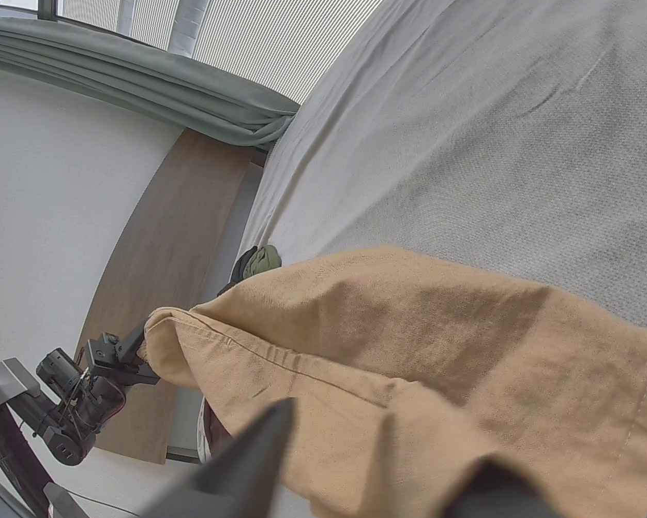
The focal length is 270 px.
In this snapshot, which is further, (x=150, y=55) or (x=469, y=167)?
(x=150, y=55)

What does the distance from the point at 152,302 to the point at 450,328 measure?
106.5 centimetres

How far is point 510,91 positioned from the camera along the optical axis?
0.505ft

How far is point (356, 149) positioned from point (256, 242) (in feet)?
1.54

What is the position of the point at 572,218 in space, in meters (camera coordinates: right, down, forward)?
(0.126, -0.021, 0.102)

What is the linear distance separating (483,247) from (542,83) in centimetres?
12.9

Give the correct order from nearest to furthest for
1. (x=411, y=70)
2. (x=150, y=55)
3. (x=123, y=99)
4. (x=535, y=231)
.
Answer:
(x=535, y=231) → (x=411, y=70) → (x=150, y=55) → (x=123, y=99)

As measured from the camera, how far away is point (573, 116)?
0.11m

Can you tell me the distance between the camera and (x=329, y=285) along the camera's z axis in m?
0.19

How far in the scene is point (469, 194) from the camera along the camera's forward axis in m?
0.17

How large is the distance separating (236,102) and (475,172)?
130.2 cm

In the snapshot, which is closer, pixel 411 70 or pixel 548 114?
pixel 548 114

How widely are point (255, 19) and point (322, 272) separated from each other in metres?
1.29

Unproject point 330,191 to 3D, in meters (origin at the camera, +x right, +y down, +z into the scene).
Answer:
(0.010, -0.107, 0.418)

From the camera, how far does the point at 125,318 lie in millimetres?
846

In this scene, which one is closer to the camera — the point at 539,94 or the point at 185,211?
the point at 539,94

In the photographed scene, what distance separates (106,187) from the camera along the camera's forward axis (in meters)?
0.99

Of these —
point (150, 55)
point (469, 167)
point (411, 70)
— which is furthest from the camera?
point (150, 55)

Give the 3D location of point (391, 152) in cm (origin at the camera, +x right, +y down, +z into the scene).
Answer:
(7.7, -12.2, 28.8)

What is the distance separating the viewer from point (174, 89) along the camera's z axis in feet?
3.47

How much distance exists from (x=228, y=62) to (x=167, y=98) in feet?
1.12

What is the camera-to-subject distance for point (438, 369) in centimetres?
12.5

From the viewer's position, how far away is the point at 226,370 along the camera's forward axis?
221 mm
